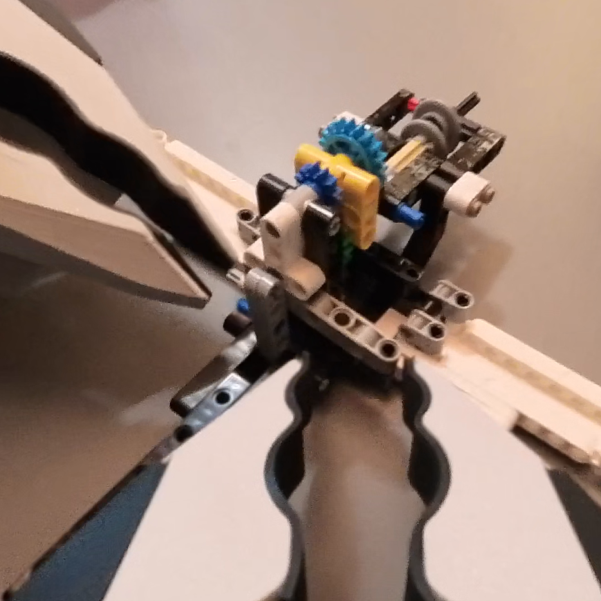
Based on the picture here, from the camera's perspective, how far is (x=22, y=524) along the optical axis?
165 millimetres

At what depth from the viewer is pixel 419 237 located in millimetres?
181

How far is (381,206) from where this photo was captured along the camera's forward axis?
16.4 cm

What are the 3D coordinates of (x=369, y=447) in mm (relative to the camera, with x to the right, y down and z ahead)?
(24, 49, 161)

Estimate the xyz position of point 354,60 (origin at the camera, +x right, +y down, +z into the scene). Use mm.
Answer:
(29, -105, 264)

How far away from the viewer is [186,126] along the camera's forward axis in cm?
25.5

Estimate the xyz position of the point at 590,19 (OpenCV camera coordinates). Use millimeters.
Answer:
(138, -126, 258)

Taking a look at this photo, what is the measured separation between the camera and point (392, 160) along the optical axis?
177 millimetres

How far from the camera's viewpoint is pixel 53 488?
17.0cm

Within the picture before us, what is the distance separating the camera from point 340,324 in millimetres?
155

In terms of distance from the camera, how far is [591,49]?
0.812 ft

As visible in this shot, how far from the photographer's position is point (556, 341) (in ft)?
0.56
